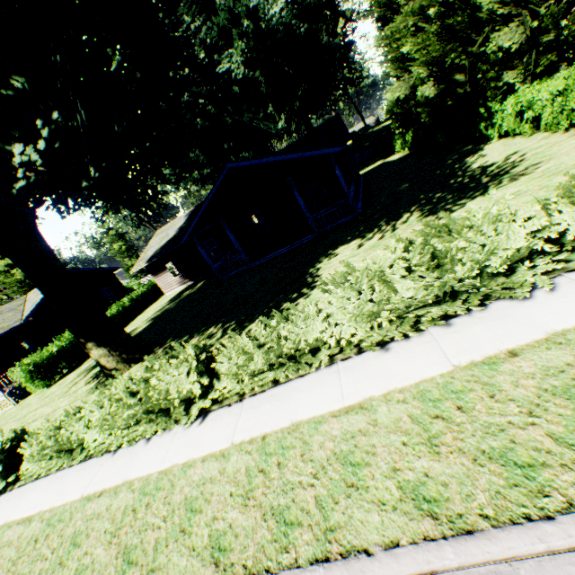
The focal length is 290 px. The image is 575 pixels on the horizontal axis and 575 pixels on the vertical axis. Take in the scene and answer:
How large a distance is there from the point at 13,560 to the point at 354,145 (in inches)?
2305

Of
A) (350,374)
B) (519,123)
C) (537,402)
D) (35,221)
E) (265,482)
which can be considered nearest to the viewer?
(537,402)

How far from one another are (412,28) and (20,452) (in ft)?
104

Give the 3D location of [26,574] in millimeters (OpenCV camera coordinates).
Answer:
(-4610, 5070, 5078)

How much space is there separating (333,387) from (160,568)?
3480 millimetres

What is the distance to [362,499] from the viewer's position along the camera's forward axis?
3336 mm

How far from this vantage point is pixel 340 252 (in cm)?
1190

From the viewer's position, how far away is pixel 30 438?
27.0 ft

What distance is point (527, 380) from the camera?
3.53 meters

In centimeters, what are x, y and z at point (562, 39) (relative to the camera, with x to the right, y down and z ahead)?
(1107, -999, 1156)

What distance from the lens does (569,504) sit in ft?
8.09

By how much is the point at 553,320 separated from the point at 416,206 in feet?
29.8

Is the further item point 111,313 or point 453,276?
point 111,313

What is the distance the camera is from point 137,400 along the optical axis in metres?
7.28

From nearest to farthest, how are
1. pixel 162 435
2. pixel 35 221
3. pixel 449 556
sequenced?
pixel 449 556, pixel 162 435, pixel 35 221

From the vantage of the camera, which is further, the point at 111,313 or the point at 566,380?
the point at 111,313

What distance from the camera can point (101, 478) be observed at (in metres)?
6.49

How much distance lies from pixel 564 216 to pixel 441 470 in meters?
4.89

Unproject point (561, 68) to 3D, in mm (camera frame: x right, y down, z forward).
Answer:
(11508, -9173, 12055)

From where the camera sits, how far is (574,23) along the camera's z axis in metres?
11.1

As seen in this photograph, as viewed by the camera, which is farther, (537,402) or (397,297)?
(397,297)

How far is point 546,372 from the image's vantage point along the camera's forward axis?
11.5 feet

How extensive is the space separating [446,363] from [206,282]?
20.7 meters
